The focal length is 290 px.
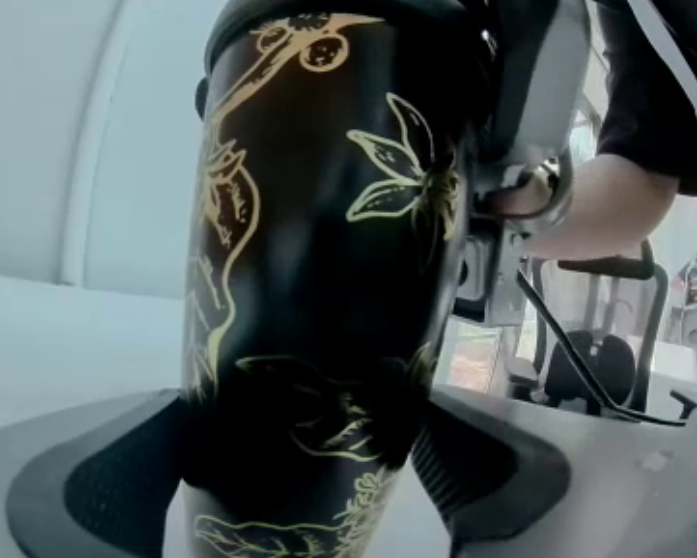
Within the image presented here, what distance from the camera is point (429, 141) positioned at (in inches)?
2.64

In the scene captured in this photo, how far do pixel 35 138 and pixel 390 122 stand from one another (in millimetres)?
647

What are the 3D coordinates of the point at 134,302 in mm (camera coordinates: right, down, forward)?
(-353, 47, 405)

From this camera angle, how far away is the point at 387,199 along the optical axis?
0.065m

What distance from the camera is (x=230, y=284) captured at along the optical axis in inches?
2.64

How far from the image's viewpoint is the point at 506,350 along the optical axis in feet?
5.501

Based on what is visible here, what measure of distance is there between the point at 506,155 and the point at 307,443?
0.110m

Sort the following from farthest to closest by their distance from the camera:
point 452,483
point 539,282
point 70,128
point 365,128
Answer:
1. point 539,282
2. point 70,128
3. point 452,483
4. point 365,128

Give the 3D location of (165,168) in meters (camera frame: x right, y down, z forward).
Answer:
(-0.337, -0.203, 0.447)

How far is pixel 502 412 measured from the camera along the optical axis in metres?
0.090

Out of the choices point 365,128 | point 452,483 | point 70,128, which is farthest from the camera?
point 70,128

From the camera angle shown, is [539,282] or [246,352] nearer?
[246,352]

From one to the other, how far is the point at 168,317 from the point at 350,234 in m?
0.481

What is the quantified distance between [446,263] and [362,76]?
53mm

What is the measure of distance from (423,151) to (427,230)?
1.9 cm

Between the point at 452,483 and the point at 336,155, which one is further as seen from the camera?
the point at 452,483

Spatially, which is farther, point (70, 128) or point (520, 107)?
point (70, 128)

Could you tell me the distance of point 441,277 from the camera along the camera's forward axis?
0.080m

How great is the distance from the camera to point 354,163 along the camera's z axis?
0.202 ft

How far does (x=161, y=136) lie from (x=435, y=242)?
57.2cm

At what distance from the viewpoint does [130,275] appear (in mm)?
445

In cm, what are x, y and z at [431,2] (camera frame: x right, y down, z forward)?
(2.0, -5.6, 4.5)

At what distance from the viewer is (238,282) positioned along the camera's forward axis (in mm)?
66
